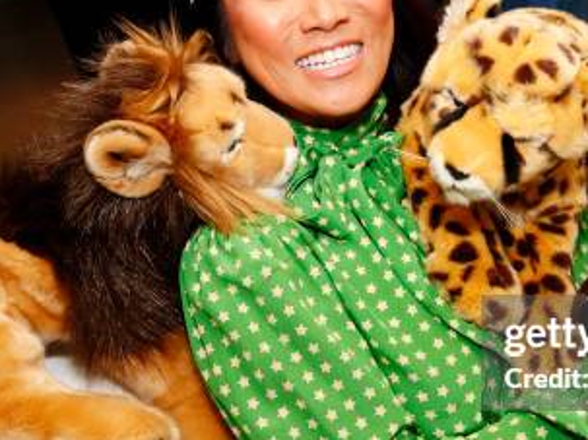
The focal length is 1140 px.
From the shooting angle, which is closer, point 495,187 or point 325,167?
point 495,187

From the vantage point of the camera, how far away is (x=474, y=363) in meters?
1.14

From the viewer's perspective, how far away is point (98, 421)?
1.03 m

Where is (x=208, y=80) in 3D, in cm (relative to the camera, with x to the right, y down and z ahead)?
(-8, -13, 109)

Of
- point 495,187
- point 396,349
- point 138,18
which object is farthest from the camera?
point 138,18

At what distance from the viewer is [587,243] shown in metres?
1.34

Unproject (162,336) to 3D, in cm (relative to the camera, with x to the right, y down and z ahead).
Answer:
(-13, 11, 112)

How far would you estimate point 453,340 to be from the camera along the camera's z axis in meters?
1.14

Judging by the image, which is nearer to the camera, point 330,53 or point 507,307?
point 507,307

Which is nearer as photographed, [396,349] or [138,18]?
[396,349]

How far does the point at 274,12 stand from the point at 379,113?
0.62 ft

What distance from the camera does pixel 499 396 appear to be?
114cm

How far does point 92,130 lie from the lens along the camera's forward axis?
1.05 m

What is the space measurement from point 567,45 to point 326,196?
314 millimetres

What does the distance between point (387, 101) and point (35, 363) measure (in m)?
0.55

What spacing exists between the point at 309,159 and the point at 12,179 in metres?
0.32

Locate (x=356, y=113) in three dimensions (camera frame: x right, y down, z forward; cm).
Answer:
(7, -13, 134)

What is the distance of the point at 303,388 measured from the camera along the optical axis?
105 cm

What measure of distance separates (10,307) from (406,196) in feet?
1.34

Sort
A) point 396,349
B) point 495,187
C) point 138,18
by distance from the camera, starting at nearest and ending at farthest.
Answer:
point 495,187 < point 396,349 < point 138,18

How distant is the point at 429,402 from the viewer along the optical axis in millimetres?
1134

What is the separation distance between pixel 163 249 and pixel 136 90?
0.50 feet

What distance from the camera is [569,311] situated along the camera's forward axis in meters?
1.11
